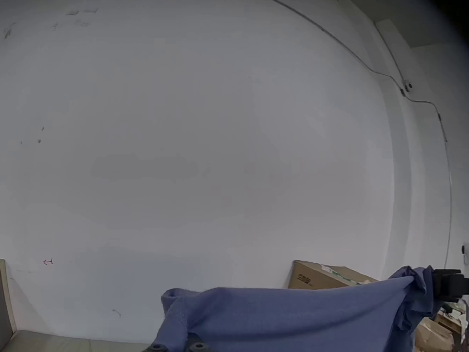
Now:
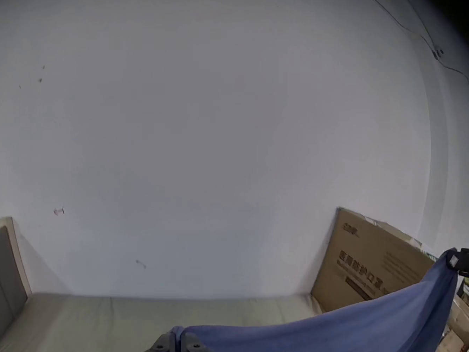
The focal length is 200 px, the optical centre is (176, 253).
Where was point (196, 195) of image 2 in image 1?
[164, 256]
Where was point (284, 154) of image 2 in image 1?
[241, 219]
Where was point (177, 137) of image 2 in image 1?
[150, 207]
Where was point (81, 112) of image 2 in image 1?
[72, 177]
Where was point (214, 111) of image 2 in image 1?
[182, 185]
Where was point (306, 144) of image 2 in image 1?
[262, 208]
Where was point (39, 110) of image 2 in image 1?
[36, 168]
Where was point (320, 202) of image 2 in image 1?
[276, 257]
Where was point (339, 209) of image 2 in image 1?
[295, 262]
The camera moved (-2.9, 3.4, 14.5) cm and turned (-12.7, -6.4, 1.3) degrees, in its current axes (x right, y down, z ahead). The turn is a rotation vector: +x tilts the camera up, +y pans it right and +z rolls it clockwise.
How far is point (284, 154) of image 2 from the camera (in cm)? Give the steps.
Match in image 1: (241, 219)
Lens distortion: too large to triangulate
Depth by eye: about 65.3 cm
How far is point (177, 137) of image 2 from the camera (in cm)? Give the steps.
Match in image 1: (150, 207)
Lens distortion: too large to triangulate
Depth by eye: about 61.7 cm
